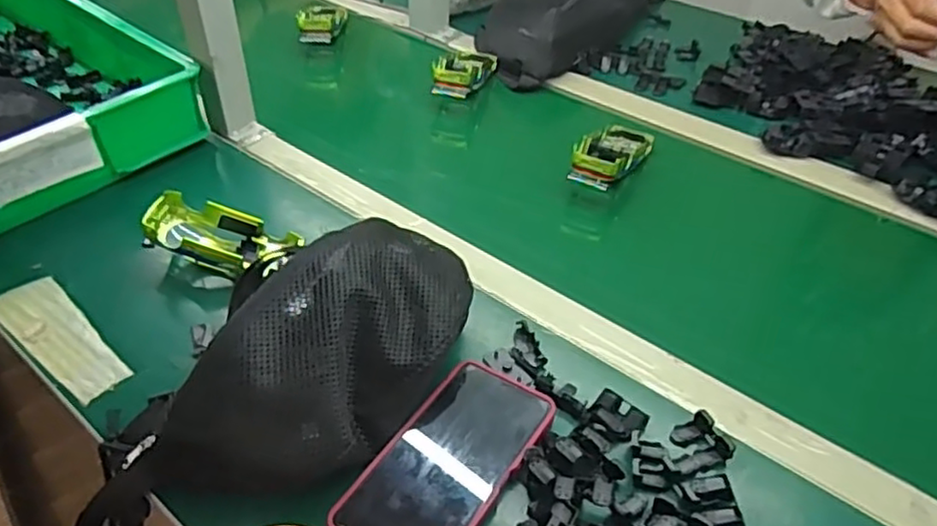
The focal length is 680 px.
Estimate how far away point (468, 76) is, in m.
0.814
